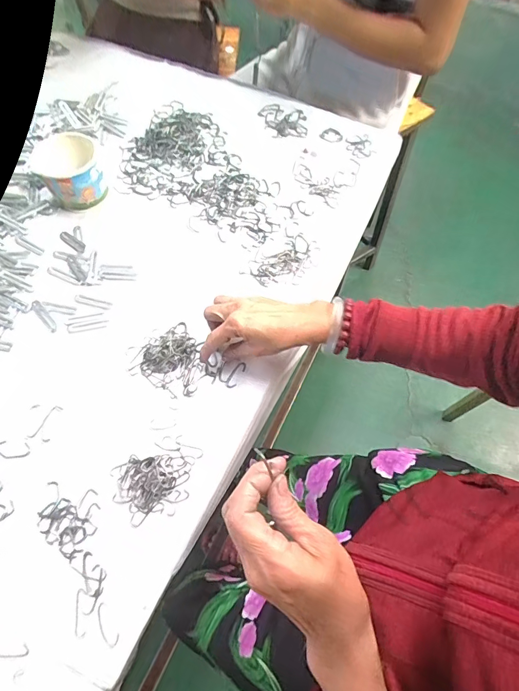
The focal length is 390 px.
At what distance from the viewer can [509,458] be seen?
4.074 feet

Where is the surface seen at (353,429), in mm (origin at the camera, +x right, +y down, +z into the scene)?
(305, 273, 1260)

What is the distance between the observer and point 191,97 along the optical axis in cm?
71.3

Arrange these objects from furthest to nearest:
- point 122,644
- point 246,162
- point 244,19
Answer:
point 244,19, point 246,162, point 122,644

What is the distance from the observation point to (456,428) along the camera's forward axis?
123.2 centimetres

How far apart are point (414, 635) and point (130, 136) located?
31.09 inches

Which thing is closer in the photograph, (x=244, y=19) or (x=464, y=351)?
(x=464, y=351)

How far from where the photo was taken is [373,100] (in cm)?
72.2

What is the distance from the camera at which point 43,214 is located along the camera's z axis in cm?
59.9

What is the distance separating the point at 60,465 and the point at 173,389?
14.6 centimetres

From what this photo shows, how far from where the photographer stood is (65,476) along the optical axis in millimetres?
422

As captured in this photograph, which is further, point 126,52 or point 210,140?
point 126,52

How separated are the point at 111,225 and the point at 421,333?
0.473 metres

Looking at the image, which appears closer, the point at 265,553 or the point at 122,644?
the point at 265,553

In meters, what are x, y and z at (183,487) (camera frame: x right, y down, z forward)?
(-0.082, 0.153, 0.417)

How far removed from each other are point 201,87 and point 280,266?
0.436 meters

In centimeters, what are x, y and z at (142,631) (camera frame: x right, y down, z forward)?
(-11.0, 27.1, 36.6)

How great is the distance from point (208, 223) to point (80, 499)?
0.408 meters

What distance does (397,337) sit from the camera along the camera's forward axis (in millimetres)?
380

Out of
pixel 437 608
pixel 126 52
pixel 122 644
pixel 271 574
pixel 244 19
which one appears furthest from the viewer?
pixel 244 19

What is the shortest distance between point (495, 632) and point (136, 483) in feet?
1.091

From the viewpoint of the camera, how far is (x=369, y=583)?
13.30 inches

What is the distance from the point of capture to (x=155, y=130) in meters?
0.660
